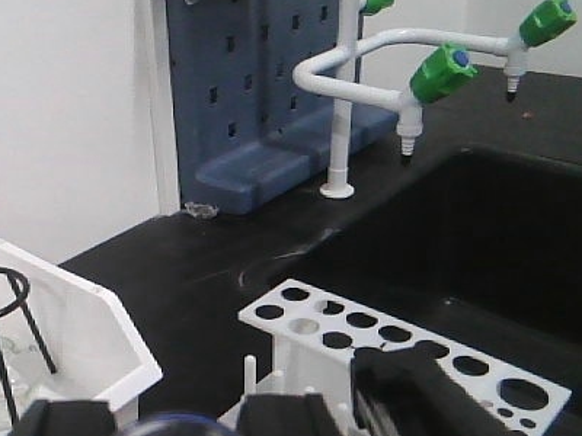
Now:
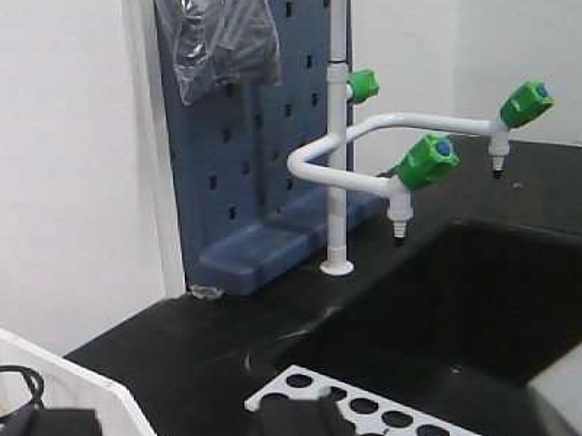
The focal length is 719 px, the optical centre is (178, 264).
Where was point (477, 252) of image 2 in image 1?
[482, 181]
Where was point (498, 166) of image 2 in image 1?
[512, 88]
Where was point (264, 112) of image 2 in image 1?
[270, 22]
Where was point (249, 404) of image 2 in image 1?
[242, 315]
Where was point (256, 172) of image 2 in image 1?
[259, 87]
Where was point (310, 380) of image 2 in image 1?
[307, 293]
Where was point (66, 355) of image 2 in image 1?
[54, 263]
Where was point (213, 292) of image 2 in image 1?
[208, 210]
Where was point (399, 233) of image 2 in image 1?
[406, 150]
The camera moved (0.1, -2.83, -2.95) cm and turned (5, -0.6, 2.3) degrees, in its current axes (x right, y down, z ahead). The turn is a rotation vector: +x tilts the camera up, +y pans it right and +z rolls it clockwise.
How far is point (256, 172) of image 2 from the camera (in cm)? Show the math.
In image 1: (259, 87)
Lens distortion: small
Without the rotation = (259, 87) rotated by (-5, 0.6, -2.3) degrees = (259, 149)
Shift in y = 149 - 172 = -23 px
Pixels from centre = 149 - 264 = -115 px
Depth = (focal length * move down - pixels from centre * move ahead) / shift = (719 * (-2.83) - (-115) * (-2.95)) / (-23) = (-2034.77 - 339.25) / (-23) = -2374.02 / (-23) = 103.2 cm
